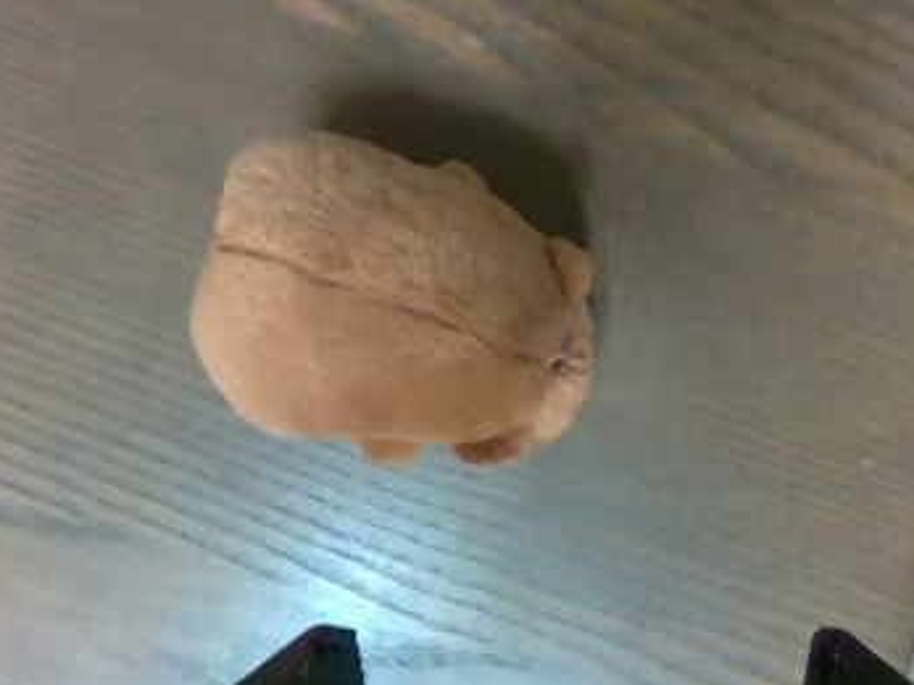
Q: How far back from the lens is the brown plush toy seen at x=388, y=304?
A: around 19.4 centimetres
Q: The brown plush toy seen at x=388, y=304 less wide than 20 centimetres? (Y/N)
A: Y
